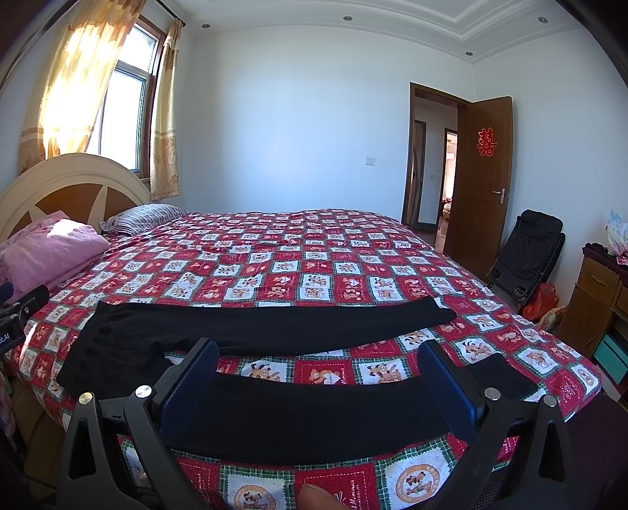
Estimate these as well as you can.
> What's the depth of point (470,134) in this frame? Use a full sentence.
Point (470,134) has a depth from the camera of 211.9 centimeters.
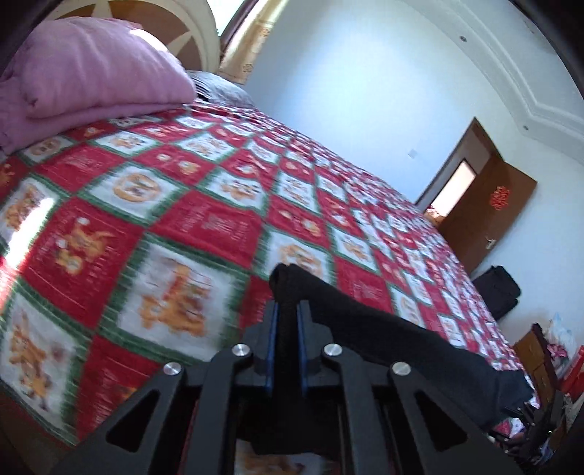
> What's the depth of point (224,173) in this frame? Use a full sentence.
Point (224,173) has a depth from the camera of 31.1 centimeters.
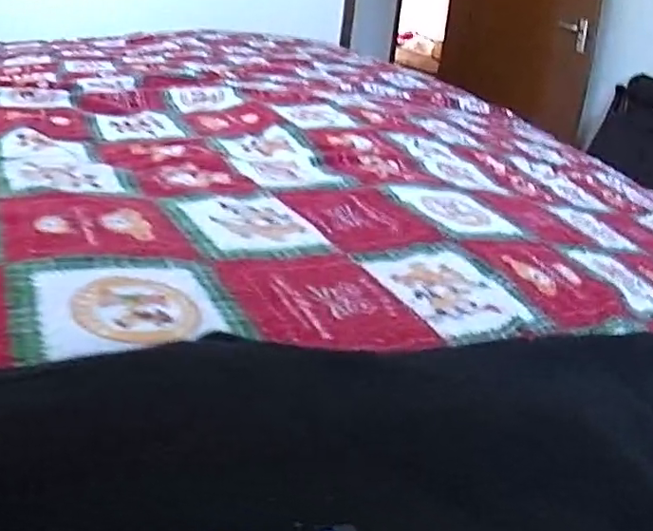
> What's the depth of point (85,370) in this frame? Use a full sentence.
Point (85,370) has a depth from the camera of 14.4 centimeters.
